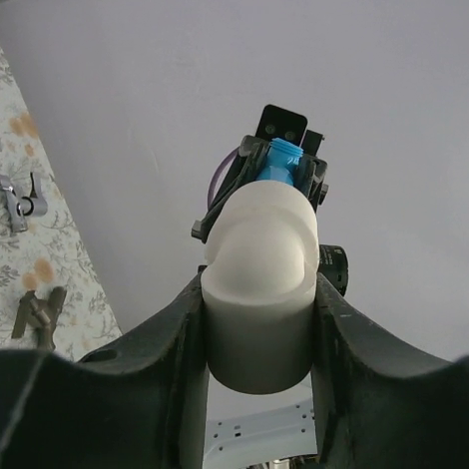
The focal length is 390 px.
Query: How wide should I open the fingers to get around the white elbow fitting?
Result: 3.2 centimetres
Query: What is the length of the white elbow fitting at its widest or tallest, whichever is longer?
Result: 6.7 centimetres
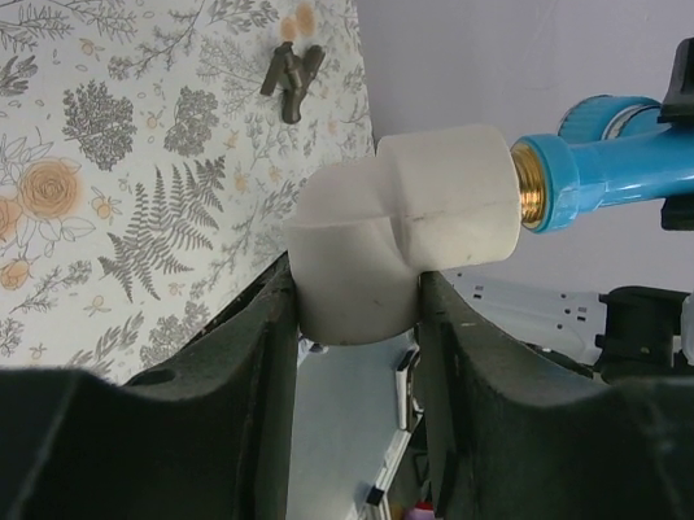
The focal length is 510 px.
Query: How wide should I open the fingers to get around the stubby white cylindrical fitting near (426, 205)?
Result: 5.7 centimetres
